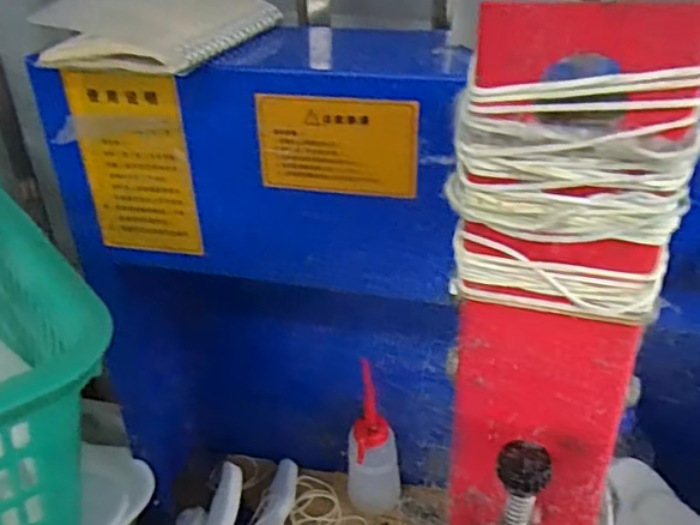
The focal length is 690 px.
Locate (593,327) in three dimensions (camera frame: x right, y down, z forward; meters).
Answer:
(0.079, 0.022, 0.225)

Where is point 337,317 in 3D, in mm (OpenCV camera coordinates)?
(-15, 62, 769)

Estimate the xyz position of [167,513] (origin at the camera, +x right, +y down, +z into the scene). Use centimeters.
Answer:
(-18.8, 25.8, 69.0)

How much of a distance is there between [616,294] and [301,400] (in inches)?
23.47

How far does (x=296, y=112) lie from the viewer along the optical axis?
0.422m

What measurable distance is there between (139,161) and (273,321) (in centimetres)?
30.4

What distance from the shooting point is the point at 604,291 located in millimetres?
214

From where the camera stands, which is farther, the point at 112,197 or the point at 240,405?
the point at 240,405

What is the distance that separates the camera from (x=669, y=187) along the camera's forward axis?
0.196 m

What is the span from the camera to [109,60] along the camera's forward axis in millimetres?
414

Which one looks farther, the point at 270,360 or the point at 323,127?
the point at 270,360

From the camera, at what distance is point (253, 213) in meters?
0.473

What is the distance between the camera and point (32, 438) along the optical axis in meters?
0.348

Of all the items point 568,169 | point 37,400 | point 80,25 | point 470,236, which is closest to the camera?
point 568,169

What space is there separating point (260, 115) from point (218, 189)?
0.215ft

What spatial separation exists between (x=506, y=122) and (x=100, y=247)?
392 mm

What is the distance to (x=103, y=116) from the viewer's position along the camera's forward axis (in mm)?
457

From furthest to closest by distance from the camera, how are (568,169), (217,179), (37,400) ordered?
(217,179)
(37,400)
(568,169)

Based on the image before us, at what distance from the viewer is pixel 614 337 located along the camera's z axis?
0.225m

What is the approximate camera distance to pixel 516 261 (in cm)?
21.9

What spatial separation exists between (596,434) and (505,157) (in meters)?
0.111

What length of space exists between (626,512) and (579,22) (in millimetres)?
458

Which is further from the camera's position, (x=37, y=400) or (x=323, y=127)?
(x=323, y=127)
